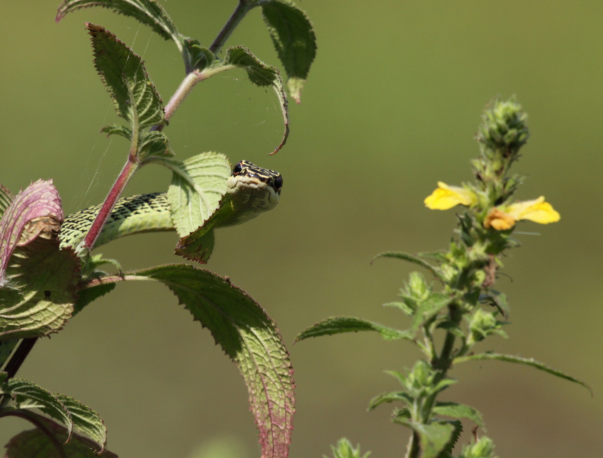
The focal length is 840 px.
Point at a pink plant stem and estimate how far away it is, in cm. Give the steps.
Position in the image: (110, 202)
Edge pixels: (85, 247), (135, 157)
Apparent span = √((135 - 85)² + (247 - 157)²) = 103 px
Real span ≈ 4.9 cm
Distance from the camera = focal length × real span / apparent span = 840 × 4.9 / 103 = 40.0 cm
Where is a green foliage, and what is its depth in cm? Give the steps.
Position in the image: (126, 79)
Edge pixels: (92, 24), (151, 125)
Apparent span = √((151 - 92)² + (125 - 24)²) = 117 px
Real span ≈ 5.4 cm
Distance from the camera = focal length × real span / apparent span = 840 × 5.4 / 117 = 38.8 cm
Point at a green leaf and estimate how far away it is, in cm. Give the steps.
Position in the image: (523, 362)
Edge pixels: (455, 358), (592, 390)
Apparent span = √((592 - 455)² + (390 - 358)²) = 141 px
Real span ≈ 5.1 cm
Distance from the camera = focal length × real span / apparent span = 840 × 5.1 / 141 = 30.4 cm
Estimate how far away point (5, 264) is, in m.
0.35
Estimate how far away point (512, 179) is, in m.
0.31
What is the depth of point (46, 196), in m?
0.34
